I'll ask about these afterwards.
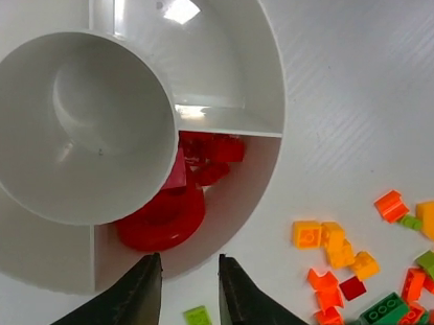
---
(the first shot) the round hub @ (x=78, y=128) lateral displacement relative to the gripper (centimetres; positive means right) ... -6.1
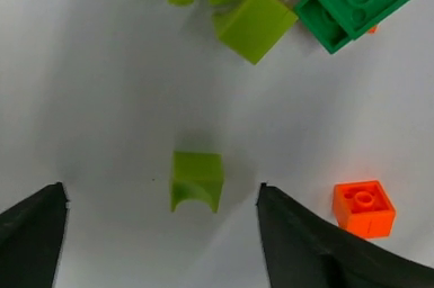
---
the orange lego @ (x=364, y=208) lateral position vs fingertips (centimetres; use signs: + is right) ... 7.0
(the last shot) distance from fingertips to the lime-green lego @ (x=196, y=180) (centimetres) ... 1.5
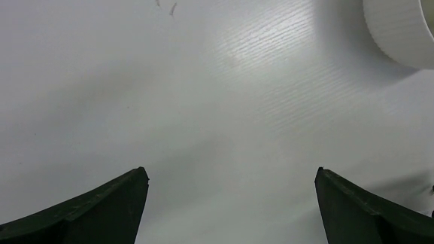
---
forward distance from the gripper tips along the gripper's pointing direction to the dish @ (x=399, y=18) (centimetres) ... 14.6
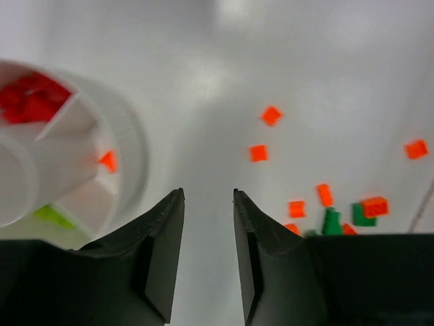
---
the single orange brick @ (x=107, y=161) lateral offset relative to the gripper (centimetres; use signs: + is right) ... -9.7
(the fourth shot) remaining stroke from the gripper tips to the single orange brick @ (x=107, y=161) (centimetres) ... 8.0
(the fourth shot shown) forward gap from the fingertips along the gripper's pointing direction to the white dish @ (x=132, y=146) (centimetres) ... 7.6
